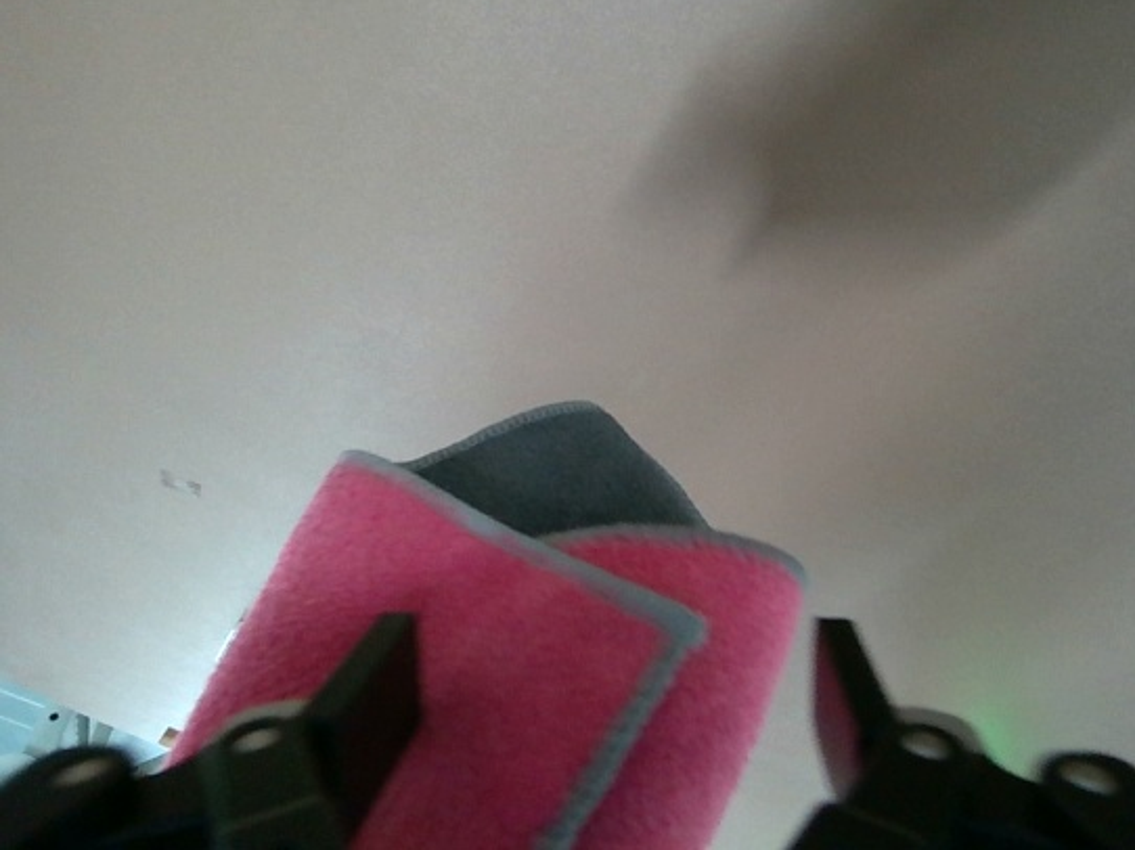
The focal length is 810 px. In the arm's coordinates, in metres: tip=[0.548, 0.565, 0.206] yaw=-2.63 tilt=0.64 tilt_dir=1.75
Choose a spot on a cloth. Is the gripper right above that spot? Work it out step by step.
Cloth: pixel (524, 652)
Going straight down, the gripper lands at: (622, 645)
Offset right in the image ≈ -0.015 m
Offset up in the image ≈ 0.013 m
Image right, in the arm's axes = (cos(yaw), sin(yaw)) = (cos(-2.63), sin(-2.63)) = (-0.872, -0.490)
Image up, in the arm's axes = (-sin(yaw), cos(yaw)) = (0.490, -0.872)
Move = offset right × image right + offset up × image up = -0.015 × (-0.872, -0.490) + 0.013 × (0.490, -0.872) = (0.019, -0.004) m
Goal = tip + move = (0.548, 0.565) + (0.019, -0.004) = (0.567, 0.561) m
Distance to move = √(0.019² + (-0.004)²) = 0.019 m
Lined up (within 0.02 m)? 0.019 < 0.02, so yes
